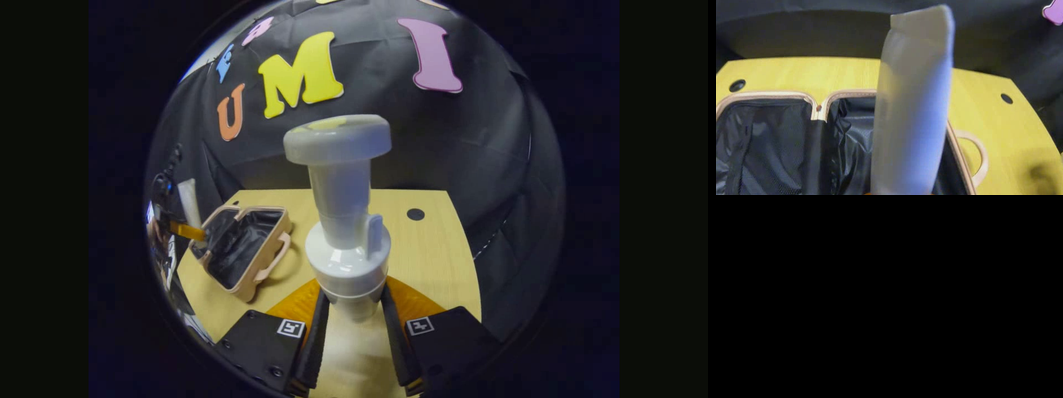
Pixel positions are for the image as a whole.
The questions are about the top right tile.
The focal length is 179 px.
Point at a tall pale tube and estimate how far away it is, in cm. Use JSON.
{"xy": [911, 121], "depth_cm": 7.3}
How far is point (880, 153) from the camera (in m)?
0.09
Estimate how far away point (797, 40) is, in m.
0.38
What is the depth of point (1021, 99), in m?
0.56
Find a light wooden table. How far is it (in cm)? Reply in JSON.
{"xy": [1026, 138], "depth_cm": 42.8}
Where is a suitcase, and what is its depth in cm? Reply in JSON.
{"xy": [766, 160], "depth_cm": 19.8}
